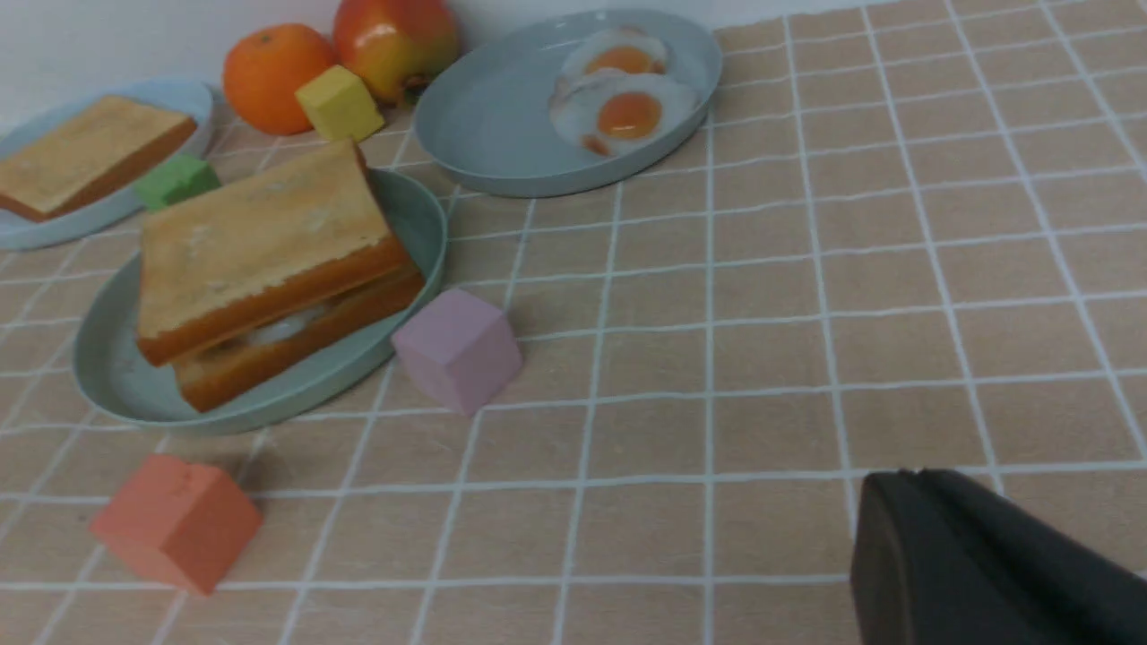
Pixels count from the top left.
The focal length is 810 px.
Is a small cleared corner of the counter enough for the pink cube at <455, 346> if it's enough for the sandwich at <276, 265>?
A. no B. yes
B
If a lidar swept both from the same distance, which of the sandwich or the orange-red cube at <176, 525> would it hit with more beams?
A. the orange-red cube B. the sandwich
B
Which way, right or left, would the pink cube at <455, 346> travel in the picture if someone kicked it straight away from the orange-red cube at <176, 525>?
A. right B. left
A
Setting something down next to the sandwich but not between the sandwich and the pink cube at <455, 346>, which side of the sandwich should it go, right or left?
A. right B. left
B
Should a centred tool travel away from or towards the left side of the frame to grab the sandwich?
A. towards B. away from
A
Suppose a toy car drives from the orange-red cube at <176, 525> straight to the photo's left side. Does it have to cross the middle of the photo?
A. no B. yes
A
